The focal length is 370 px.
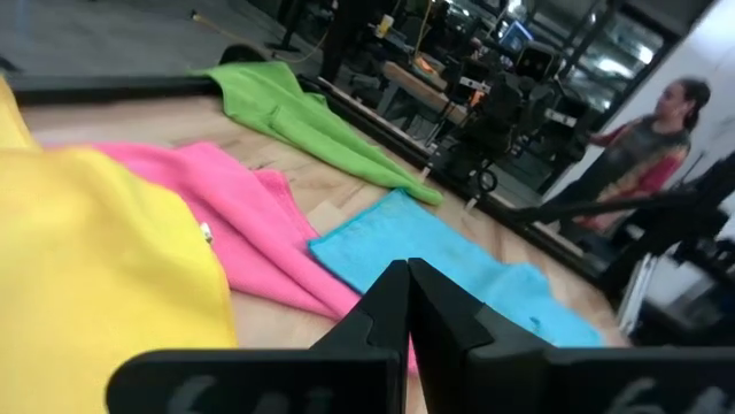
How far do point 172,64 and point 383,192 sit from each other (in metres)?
2.400

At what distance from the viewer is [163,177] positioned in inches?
12.15

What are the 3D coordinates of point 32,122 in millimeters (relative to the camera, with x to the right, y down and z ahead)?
(-275, -72, 299)

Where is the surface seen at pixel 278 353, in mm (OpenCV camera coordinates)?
(-9, 13, 35)

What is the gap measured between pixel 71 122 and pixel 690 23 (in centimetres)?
398.3

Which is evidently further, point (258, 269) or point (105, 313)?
point (258, 269)

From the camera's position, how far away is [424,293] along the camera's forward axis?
0.268ft

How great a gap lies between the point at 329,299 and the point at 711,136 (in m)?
3.876

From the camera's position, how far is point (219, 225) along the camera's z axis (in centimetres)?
30.3

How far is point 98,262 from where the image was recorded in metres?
0.215

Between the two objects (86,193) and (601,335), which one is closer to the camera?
(86,193)

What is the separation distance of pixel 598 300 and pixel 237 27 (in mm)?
3712

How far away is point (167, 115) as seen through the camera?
1.355 feet

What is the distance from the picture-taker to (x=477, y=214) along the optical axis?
27.61 inches

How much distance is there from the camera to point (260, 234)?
1.011ft

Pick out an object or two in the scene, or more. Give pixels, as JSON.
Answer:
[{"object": "person", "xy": [660, 138]}]

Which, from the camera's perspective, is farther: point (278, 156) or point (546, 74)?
point (546, 74)

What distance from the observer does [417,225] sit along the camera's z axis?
0.524 metres
